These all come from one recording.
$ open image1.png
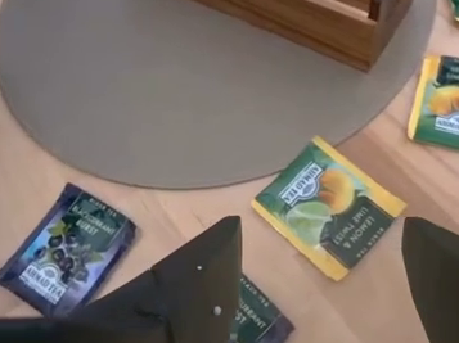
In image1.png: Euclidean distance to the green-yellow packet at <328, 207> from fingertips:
6 inches
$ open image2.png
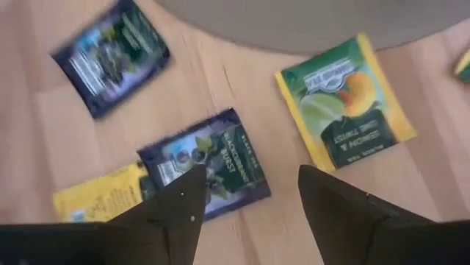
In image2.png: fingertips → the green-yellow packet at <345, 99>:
4 inches
